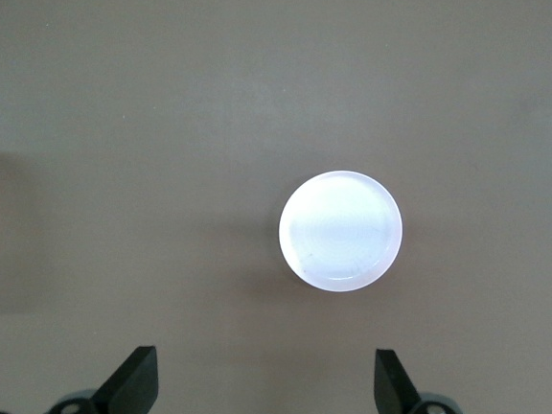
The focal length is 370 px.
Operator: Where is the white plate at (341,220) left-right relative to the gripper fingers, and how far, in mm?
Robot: right by 88 millimeters
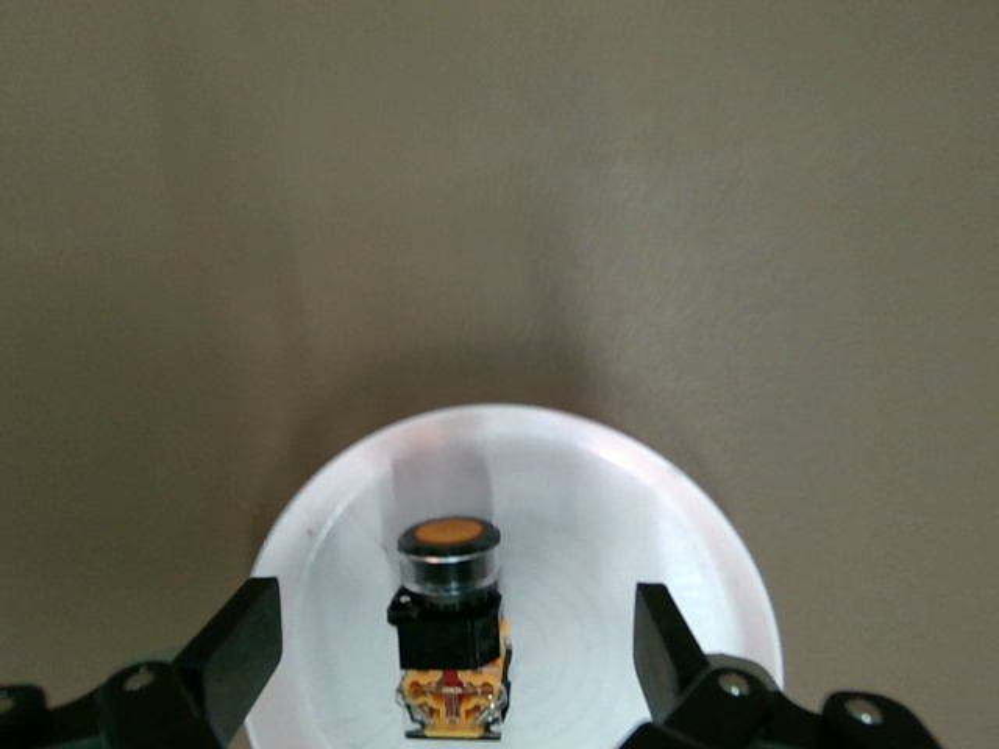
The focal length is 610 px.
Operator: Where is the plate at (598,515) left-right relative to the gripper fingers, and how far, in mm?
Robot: right by 44 millimeters
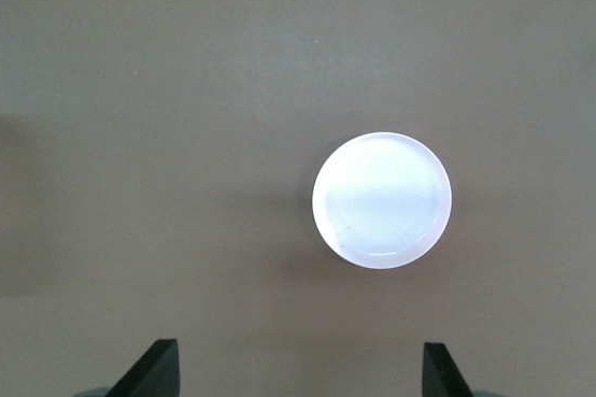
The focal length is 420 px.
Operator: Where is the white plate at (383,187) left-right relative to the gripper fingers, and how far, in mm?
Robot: right by 84 millimeters
